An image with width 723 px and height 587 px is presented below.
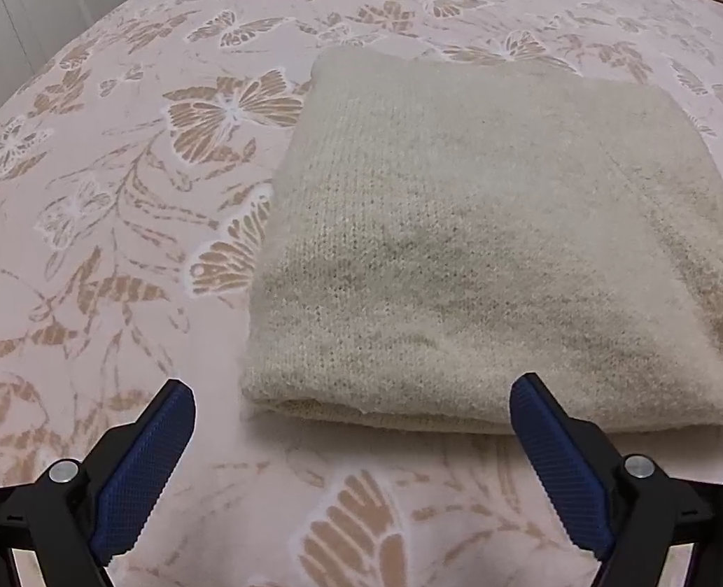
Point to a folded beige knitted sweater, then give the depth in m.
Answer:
(498, 252), 0.153 m

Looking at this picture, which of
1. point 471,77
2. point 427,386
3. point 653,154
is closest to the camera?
point 427,386

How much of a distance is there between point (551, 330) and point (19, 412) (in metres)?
0.265

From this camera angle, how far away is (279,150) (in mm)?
294

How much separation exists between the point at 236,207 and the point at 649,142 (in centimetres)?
25.9

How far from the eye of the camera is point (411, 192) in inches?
6.26

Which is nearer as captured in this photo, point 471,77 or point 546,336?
point 546,336

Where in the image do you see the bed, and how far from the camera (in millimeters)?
[71, 196], 275 millimeters

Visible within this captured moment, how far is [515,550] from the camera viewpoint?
148 millimetres

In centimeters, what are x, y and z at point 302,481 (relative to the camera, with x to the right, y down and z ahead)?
(-2.4, 7.9, 16.9)

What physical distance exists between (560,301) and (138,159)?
308 mm

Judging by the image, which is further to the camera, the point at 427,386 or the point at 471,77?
the point at 471,77

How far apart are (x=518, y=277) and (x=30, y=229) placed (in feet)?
1.087

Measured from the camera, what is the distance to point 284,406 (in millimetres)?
170

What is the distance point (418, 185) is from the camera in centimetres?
16.1

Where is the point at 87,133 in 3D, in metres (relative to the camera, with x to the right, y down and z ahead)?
(-0.256, -0.145, 0.323)

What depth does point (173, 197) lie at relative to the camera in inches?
10.50

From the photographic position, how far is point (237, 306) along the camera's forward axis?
0.218 metres

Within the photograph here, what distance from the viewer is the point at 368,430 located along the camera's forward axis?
180 millimetres
